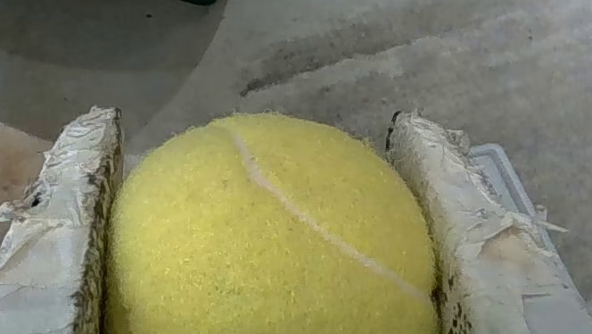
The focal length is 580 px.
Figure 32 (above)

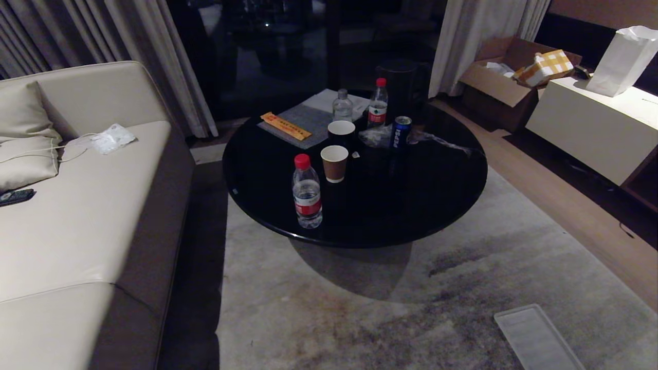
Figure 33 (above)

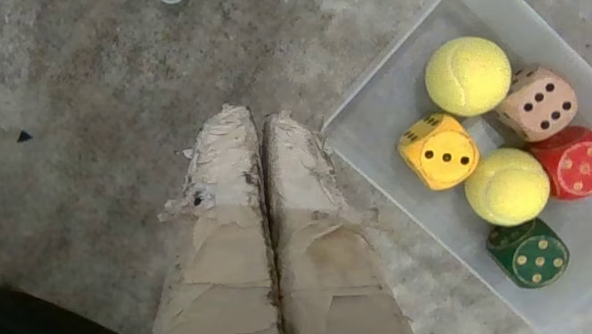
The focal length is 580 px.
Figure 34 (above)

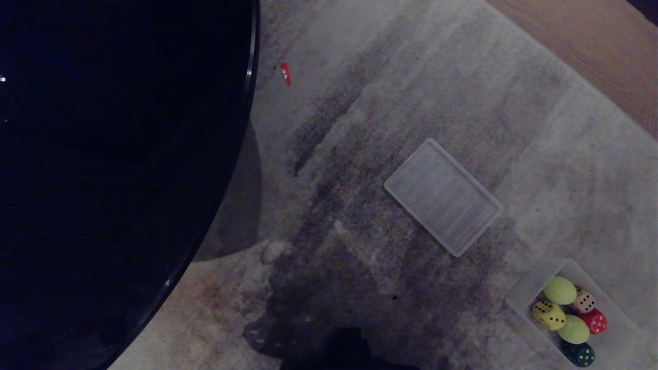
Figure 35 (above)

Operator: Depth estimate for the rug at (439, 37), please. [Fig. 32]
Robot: 940 millimetres
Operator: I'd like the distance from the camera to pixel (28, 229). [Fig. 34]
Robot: 526 millimetres
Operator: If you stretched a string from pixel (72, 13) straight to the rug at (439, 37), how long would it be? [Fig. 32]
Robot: 602 millimetres
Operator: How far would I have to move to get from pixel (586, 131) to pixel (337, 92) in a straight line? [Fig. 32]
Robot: 349 millimetres
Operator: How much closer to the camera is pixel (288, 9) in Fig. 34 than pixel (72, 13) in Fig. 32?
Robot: 425 millimetres
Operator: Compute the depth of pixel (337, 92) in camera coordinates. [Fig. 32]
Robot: 879 millimetres
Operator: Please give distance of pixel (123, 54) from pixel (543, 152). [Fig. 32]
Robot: 637 millimetres
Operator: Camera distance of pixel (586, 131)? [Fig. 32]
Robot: 871 millimetres
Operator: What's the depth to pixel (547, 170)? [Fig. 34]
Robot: 509 millimetres
